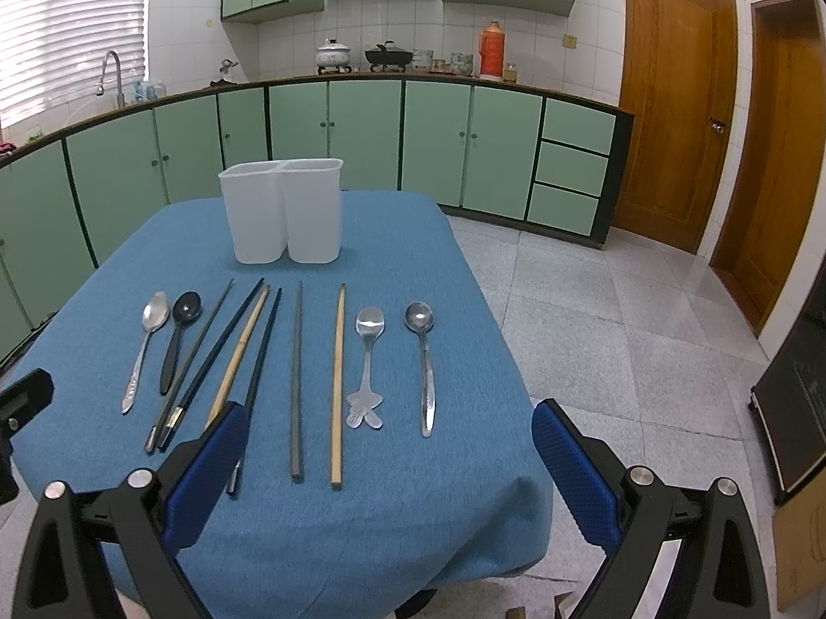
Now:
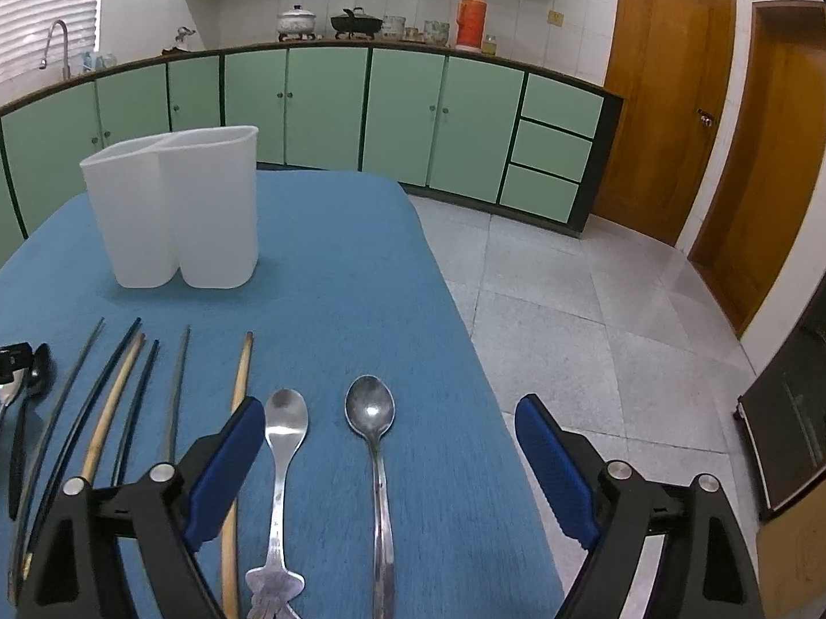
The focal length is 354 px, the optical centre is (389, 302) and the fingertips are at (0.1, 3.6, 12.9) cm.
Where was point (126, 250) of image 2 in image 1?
[249, 236]
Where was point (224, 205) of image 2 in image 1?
[325, 208]
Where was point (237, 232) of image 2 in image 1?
[331, 225]
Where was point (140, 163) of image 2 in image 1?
[266, 179]
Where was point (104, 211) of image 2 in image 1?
[234, 210]
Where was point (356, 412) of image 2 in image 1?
[412, 318]
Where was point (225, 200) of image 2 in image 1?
[326, 204]
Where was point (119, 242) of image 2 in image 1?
[245, 230]
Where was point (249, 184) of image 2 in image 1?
[337, 197]
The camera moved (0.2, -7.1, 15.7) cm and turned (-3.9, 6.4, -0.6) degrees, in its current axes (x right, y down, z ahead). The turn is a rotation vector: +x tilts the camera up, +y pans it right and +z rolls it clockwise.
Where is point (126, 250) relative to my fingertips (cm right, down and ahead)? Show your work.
In image 1: (249, 236)
Lens distortion: too large to triangulate
Estimated depth ≈ 23.3 cm
Right of the camera ≈ -22.0 cm
Down from the camera ≈ -4.4 cm
From the fingertips = (right, down, depth) - fingertips = (-22.0, -4.4, 23.3) - (0.1, 3.6, 12.9) = (-22.1, -8.0, 10.4) cm
Between the fingers? no
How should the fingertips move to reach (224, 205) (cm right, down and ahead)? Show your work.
In image 1: (325, 208)
Lens distortion: too large to triangulate
Estimated depth ≈ 22.9 cm
Right of the camera ≈ -11.9 cm
Down from the camera ≈ -7.0 cm
From the fingertips = (right, down, depth) - fingertips = (-11.9, -7.0, 22.9) - (0.1, 3.6, 12.9) = (-12.0, -10.6, 10.0) cm
Between the fingers? no
